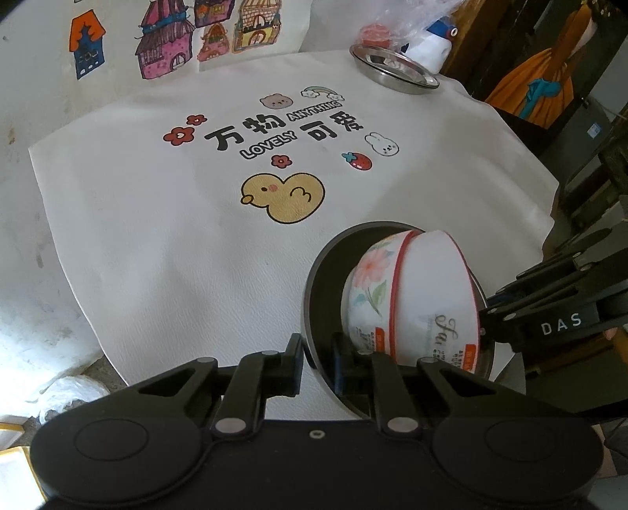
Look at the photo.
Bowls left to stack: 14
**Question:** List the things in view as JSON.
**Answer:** ["metal pan", "white bowls with red rims", "table with white cover", "metal dish", "plastic bag", "black grippers"]

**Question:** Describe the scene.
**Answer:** A table with a white cover printed with cartoon pictures and Chinese characters holds a round metal pan with white, red-rimmed bowls in it. A black gripper is at the bottom of the view, and another black gripper marked DAS reaches in from the right. A shiny metal dish and a plastic bag sit toward the back.

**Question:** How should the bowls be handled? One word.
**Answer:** Gently

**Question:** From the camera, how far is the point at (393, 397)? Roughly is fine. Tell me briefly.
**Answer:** Estimated at 7 cm.

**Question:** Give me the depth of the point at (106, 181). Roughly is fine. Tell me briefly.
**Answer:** Roughly 21 cm.

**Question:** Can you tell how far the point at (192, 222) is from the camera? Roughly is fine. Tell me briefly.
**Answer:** Approximately 21 cm.

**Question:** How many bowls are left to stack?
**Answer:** 14 bowls

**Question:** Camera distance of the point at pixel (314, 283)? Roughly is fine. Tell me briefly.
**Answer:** Depth: 15 cm.

